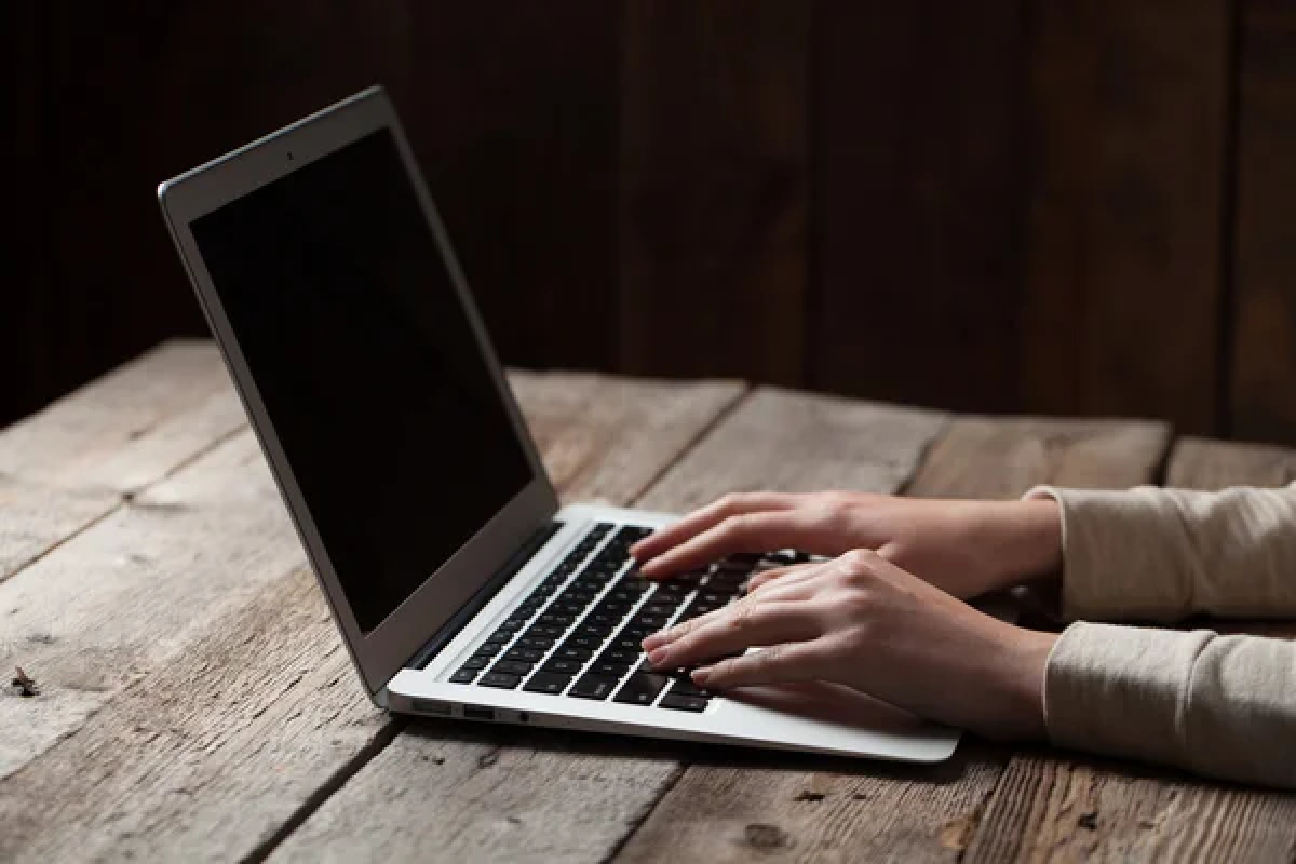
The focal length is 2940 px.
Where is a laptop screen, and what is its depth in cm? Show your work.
Location: (366, 368)
Edges: (301, 169), (430, 571)
Apparent span = √((430 − 301)² + (571 − 169)²) = 422 px
Physical span ≈ 17.4 cm
Depth = focal length × physical span / apparent span = 2940 × 17.4 / 422 = 121.2 cm
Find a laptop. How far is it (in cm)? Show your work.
Location: (450, 465)
Edges: (197, 173), (878, 757)
Apparent span = √((878 − 197)² + (757 − 173)²) = 897 px
Physical span ≈ 36.4 cm
Depth = focal length × physical span / apparent span = 2940 × 36.4 / 897 = 119.3 cm
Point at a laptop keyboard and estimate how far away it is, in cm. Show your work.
Location: (605, 627)
Edges: (450, 679), (800, 558)
Apparent span = √((800 − 450)² + (679 − 558)²) = 370 px
Physical span ≈ 15.0 cm
Depth = focal length × physical span / apparent span = 2940 × 15.0 / 370 = 119.2 cm
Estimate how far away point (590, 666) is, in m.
1.15
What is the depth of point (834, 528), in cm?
125.1
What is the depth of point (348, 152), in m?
1.26
